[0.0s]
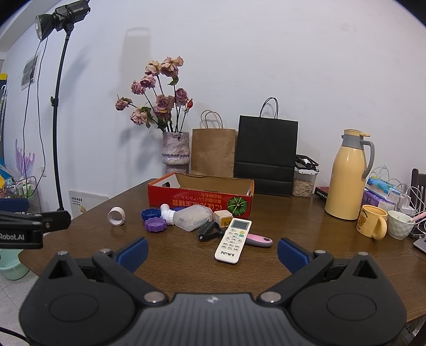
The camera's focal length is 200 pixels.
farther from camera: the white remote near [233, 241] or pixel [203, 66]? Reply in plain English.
Between pixel [203, 66] and the white remote near [233, 241], the one that lies farther from the camera is pixel [203, 66].
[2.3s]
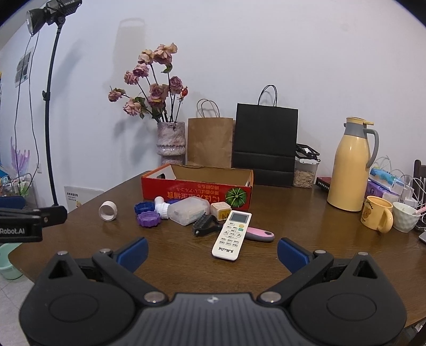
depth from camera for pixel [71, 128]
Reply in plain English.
In this image, the depth of pixel [71, 128] is roughly 40.2 inches.
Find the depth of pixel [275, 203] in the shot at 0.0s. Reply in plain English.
Measured from the camera, pixel [275, 203] in the shot at 0.0s is 28.6 inches away.
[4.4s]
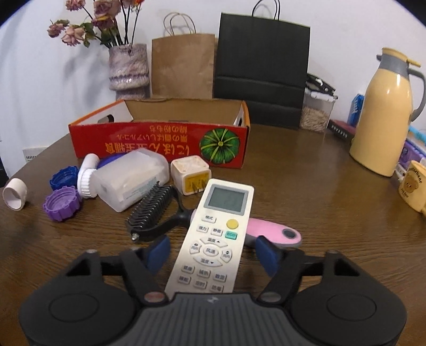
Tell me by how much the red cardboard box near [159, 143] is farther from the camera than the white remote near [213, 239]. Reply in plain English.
Taking the white remote near [213, 239] as the reference, the red cardboard box near [159, 143] is farther away by 5.5 inches.
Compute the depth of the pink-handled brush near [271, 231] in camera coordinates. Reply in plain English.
The z-distance from the camera to the pink-handled brush near [271, 231] is 7.1 inches.
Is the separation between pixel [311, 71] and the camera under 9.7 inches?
nope
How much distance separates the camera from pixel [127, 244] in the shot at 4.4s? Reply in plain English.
From where the picture was taken, pixel [127, 244] in the shot at 4.4s is about 7.2 inches away.
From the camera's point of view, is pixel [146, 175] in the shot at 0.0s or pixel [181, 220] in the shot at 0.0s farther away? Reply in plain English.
Given pixel [181, 220] in the shot at 0.0s and pixel [146, 175] in the shot at 0.0s, the farther one from the lens is pixel [146, 175] in the shot at 0.0s.
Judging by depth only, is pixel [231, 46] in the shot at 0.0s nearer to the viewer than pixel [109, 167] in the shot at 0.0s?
yep
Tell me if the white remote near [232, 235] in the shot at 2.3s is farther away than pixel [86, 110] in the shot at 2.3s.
nope
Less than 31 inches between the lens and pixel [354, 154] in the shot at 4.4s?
yep
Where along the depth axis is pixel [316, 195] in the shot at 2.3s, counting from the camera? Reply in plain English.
From where the picture was taken, pixel [316, 195] in the shot at 2.3s is about 27.5 inches away.
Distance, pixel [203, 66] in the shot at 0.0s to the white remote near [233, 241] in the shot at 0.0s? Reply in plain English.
The segment joining pixel [203, 66] in the shot at 0.0s and the white remote near [233, 241] in the shot at 0.0s has a length of 33.6 inches.
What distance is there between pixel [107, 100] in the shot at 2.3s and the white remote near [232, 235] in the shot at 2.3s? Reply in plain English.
The straight-line distance between pixel [107, 100] in the shot at 2.3s and the white remote near [232, 235] in the shot at 2.3s is 41.2 inches.
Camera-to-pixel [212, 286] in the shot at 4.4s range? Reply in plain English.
Pixel [212, 286] in the shot at 4.4s lies at roughly 5.1 inches from the camera.
